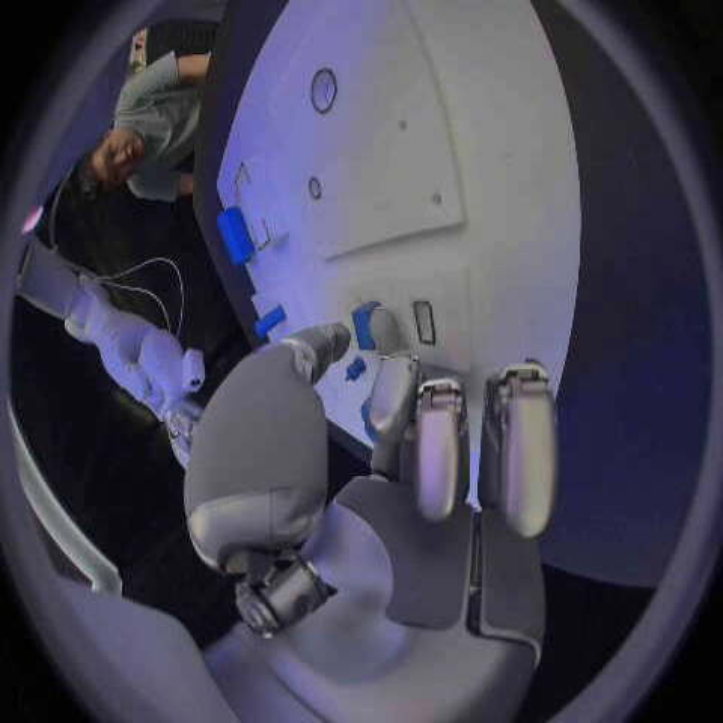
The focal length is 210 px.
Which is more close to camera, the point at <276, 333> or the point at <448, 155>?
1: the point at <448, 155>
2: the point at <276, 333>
1
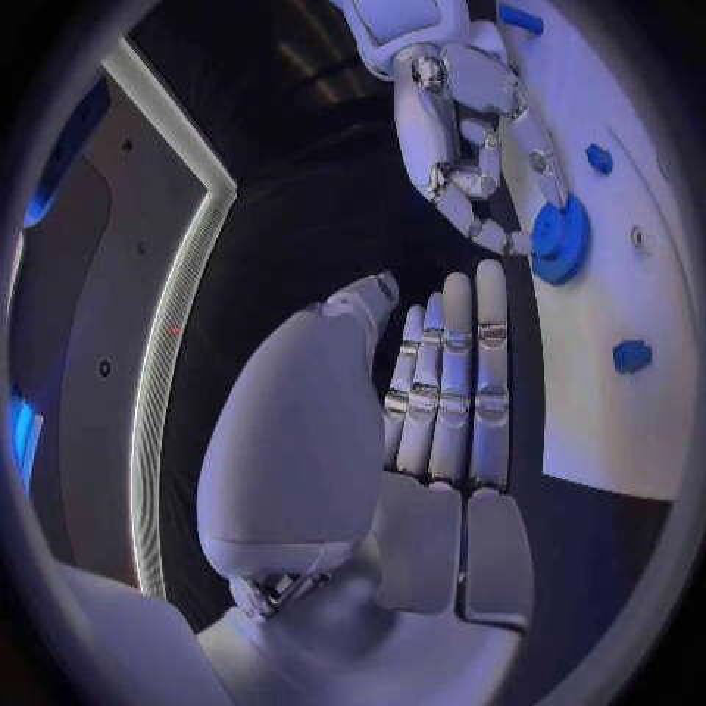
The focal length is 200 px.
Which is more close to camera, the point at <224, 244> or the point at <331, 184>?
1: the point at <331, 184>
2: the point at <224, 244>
1
